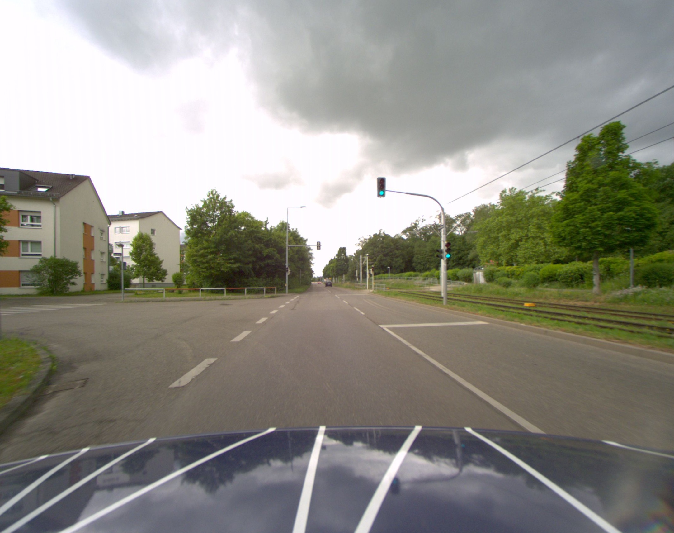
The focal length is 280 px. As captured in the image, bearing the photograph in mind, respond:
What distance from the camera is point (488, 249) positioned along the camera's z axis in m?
60.1

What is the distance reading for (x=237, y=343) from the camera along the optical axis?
24.5ft

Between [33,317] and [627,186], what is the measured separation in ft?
101

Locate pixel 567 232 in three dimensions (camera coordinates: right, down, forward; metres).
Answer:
(12.94, -1.87, 16.90)

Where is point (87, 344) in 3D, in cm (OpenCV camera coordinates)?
(-706, 219, 751)

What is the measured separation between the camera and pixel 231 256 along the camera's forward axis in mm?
28806

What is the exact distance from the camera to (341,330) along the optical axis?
9214 millimetres

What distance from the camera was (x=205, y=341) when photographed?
777 cm

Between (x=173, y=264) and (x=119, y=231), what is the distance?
11.1 m

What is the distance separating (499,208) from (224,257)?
6101 cm

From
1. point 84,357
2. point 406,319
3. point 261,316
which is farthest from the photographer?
point 261,316

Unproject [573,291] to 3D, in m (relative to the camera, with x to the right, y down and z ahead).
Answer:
(16.91, 1.90, 21.21)

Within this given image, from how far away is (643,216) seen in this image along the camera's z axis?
15.5 m

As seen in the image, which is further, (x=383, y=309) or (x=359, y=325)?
(x=383, y=309)

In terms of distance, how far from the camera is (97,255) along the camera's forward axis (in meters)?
32.4

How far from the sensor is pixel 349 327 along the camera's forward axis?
9.61 meters

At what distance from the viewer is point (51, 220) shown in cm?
2523

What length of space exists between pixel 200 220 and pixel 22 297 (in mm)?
15494

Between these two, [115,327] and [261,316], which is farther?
[261,316]

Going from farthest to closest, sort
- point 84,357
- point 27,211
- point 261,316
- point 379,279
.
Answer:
point 379,279 > point 27,211 > point 261,316 > point 84,357

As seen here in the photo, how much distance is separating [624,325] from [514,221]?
5532 centimetres

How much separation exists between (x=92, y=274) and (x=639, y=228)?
153ft
